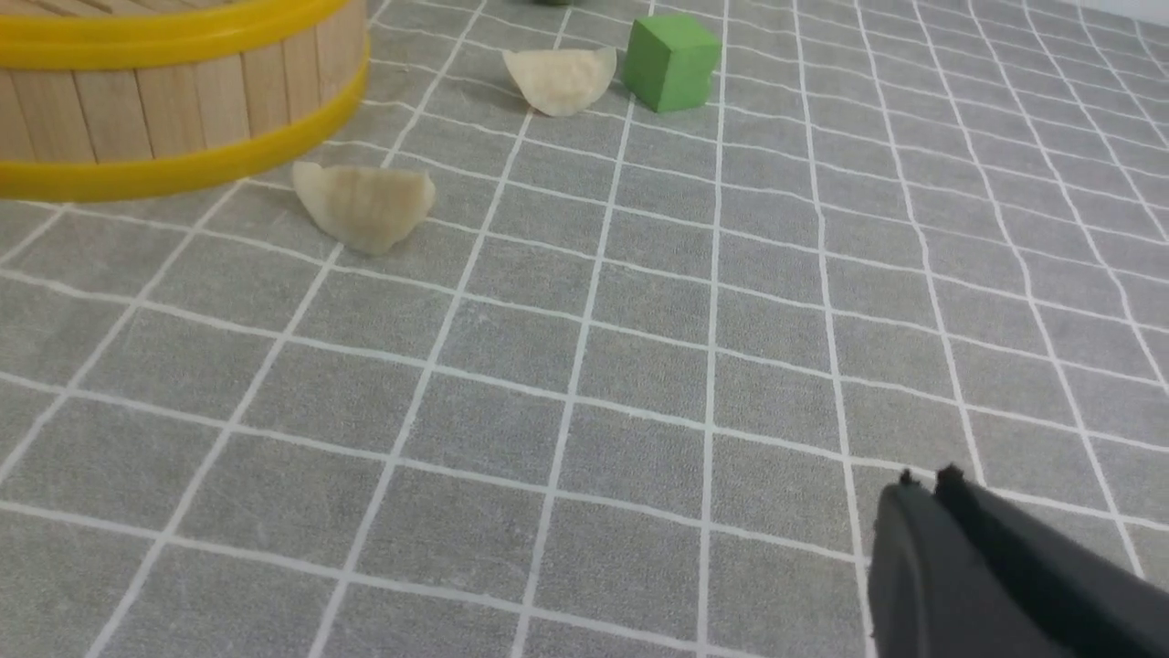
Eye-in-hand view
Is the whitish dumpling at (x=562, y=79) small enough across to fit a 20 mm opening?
No.

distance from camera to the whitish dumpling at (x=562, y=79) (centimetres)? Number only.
42.9

